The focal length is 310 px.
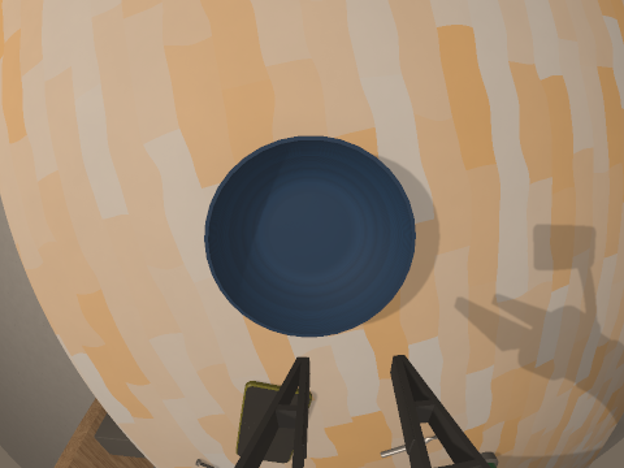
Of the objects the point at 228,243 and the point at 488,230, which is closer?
the point at 228,243

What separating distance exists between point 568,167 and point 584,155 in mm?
31

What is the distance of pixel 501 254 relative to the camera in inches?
10.57

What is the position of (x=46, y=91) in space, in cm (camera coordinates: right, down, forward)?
(-26.8, -13.9, 20.7)

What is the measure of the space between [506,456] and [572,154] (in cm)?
54.0

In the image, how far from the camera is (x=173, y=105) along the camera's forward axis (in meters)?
0.222

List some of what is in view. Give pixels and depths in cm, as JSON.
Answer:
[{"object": "bowl", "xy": [310, 235], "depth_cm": 25.3}, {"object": "phone", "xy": [254, 414], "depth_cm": 30.7}]

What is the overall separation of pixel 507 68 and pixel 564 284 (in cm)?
25.9

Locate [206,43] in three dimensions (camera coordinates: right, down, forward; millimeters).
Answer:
(-88, -152, 208)

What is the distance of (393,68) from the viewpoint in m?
0.219

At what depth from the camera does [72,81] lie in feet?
0.680

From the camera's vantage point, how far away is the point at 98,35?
197 mm

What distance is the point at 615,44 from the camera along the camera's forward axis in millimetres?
196

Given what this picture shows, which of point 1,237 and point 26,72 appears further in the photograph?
point 1,237

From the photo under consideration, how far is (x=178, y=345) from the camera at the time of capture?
0.940 feet

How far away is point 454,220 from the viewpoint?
0.257 m

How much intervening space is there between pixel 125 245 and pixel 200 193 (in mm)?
94
